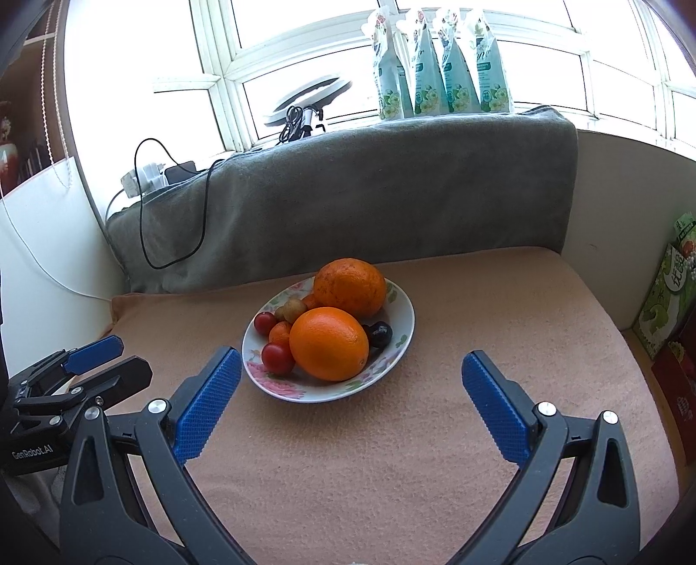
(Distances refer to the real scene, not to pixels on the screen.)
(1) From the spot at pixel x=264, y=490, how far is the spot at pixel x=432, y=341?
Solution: Straight line: 20.7 centimetres.
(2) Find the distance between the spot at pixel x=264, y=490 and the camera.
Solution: Close to 15.3 centimetres.
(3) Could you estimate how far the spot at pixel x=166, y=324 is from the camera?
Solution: Depth: 37.7 centimetres.
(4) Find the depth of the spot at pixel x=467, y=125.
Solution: Close to 24.2 centimetres.
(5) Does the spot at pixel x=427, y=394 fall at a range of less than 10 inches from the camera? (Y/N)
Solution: Y
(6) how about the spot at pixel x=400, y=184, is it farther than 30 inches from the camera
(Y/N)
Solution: N
